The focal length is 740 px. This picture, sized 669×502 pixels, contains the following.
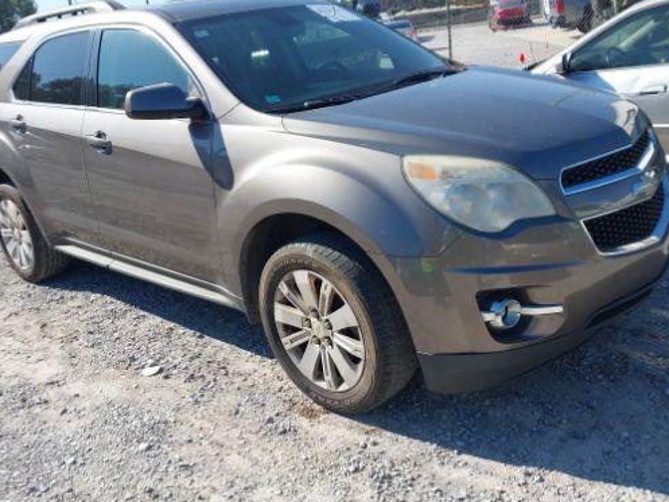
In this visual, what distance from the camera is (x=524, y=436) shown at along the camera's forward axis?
9.97 ft

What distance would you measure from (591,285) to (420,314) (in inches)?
25.4

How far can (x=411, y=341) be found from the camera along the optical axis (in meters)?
2.96

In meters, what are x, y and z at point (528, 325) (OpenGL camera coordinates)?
(0.73, -0.28, -2.80)

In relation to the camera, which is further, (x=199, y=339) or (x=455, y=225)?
(x=199, y=339)

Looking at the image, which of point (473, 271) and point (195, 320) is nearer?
point (473, 271)

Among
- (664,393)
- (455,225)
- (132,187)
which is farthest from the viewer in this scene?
(132,187)

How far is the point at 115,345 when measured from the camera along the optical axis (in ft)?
14.2

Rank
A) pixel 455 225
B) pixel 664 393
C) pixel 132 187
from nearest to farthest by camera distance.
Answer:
1. pixel 455 225
2. pixel 664 393
3. pixel 132 187

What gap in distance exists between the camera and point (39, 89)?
471 cm

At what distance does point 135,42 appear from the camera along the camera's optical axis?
395 centimetres

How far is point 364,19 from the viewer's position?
4.48m

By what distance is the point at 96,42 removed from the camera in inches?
166

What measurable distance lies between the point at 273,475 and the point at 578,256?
1461mm

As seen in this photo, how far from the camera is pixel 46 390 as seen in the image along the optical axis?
3904mm

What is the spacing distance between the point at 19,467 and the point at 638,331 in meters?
2.97

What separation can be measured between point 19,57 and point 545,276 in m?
3.98

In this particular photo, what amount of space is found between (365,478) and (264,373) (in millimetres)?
1027

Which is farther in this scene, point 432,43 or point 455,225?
point 432,43

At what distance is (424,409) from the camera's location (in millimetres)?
3306

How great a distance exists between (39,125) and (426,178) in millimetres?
2883

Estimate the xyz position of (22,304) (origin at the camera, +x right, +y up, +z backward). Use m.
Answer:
(-2.22, -0.38, -5.20)

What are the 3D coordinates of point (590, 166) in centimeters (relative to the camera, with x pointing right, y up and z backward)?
(99, 33, -288)
